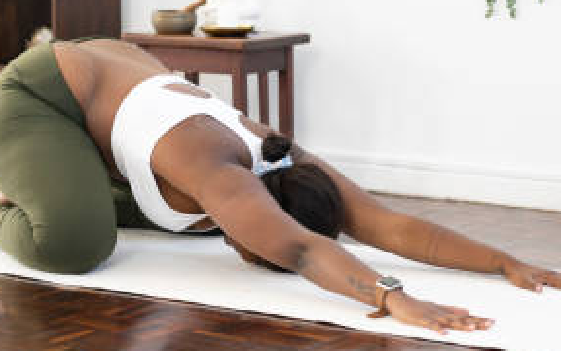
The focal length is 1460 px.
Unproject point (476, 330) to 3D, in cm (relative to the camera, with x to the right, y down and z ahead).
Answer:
(48, 38, 358)

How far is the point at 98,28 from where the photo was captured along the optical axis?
20.5 ft

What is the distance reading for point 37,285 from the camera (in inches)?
160

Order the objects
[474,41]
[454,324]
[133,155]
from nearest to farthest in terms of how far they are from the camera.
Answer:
[454,324] → [133,155] → [474,41]

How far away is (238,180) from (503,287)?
2.59ft

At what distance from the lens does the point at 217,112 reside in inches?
171

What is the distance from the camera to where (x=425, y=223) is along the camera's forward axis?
166 inches

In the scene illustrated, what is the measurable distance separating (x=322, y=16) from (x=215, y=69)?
0.63 meters

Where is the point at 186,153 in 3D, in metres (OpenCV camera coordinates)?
(-0.27, -0.06, 4.10)

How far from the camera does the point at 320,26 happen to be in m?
5.96

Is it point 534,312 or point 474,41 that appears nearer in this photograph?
point 534,312

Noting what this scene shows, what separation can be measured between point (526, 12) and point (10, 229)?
221 centimetres

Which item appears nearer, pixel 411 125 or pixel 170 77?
pixel 170 77

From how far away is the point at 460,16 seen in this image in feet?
18.4

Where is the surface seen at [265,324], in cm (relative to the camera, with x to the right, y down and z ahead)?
(-4, 38, 368)

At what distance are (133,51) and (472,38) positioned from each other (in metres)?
1.49

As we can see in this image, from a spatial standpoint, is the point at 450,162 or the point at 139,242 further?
the point at 450,162

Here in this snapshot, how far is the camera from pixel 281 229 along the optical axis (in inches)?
151

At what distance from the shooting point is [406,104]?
5795mm

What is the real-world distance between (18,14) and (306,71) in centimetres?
131

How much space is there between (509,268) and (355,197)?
0.48 meters

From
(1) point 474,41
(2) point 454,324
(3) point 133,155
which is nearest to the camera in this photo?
(2) point 454,324

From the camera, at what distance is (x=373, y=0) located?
5.82 metres
